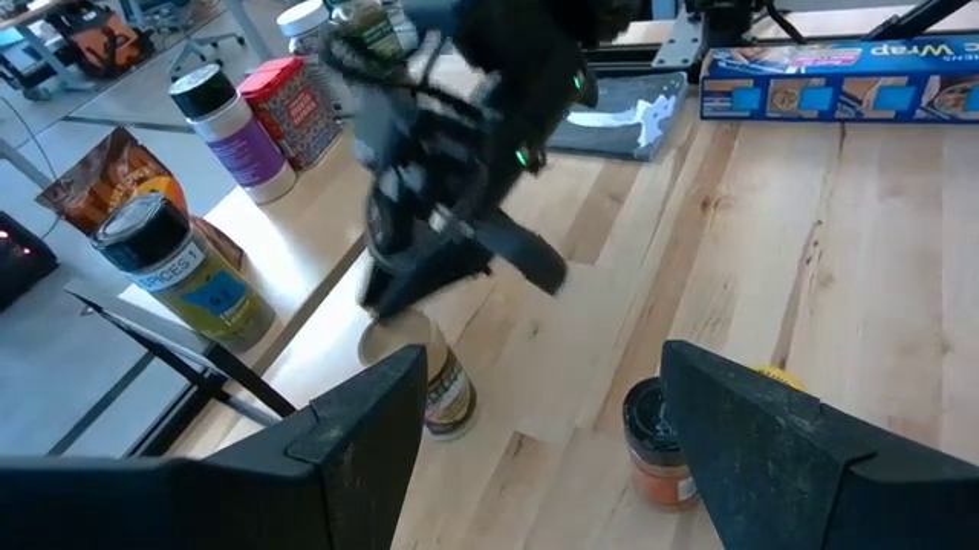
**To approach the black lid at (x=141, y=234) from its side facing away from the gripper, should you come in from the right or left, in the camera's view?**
left

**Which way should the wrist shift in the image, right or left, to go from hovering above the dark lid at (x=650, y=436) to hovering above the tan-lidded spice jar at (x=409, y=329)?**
left

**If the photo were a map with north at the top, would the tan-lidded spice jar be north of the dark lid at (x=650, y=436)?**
yes

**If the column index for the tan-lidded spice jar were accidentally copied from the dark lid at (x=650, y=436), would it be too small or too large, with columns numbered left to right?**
too large

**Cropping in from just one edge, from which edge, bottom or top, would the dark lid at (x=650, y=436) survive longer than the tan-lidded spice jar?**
top

